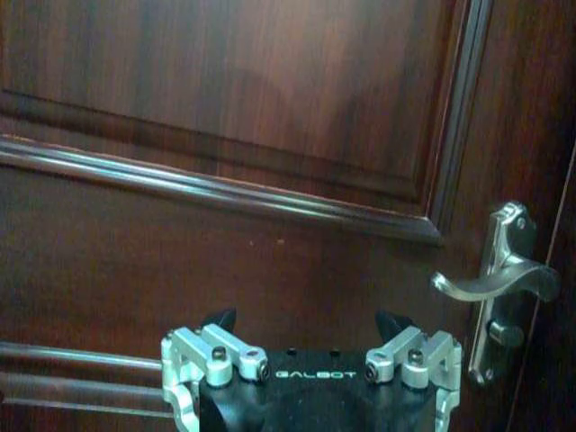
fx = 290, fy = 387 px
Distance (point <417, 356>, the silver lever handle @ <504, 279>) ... 17.2 centimetres
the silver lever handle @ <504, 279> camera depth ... 23.9 centimetres
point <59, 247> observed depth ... 24.6 centimetres
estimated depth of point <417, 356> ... 12.0 centimetres
